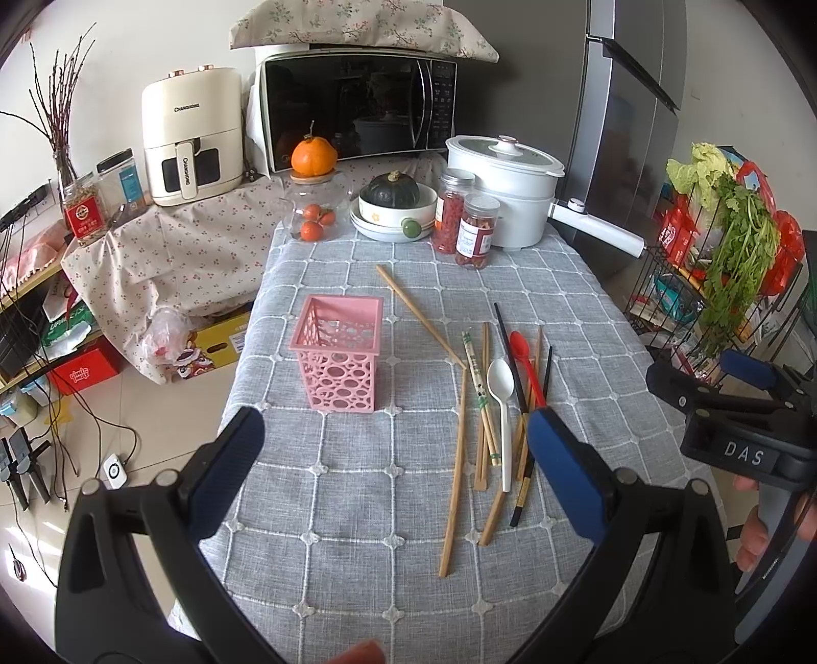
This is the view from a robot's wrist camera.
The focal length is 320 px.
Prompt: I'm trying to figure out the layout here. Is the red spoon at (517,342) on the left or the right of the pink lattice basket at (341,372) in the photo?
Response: right

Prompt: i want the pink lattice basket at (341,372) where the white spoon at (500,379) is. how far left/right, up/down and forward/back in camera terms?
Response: right 16.9 cm, down 2.1 cm, forward 6.9 cm

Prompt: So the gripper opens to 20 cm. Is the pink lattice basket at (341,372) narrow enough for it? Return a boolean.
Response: true

